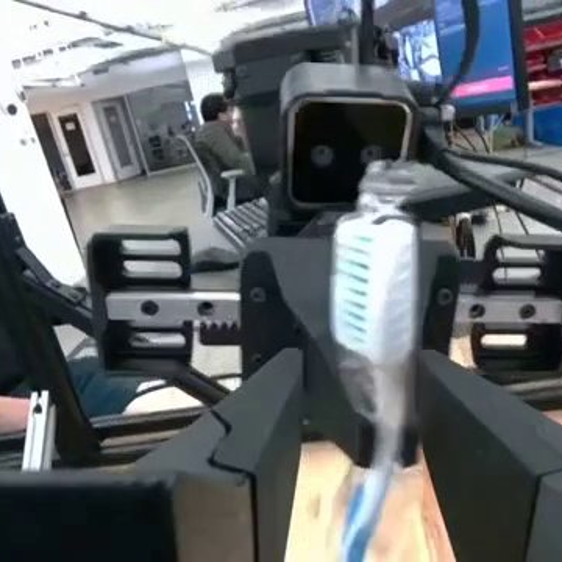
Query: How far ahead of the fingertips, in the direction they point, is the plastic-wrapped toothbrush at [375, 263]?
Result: Close to 14 mm.
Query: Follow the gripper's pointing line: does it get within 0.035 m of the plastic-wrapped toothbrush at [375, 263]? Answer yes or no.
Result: Yes.
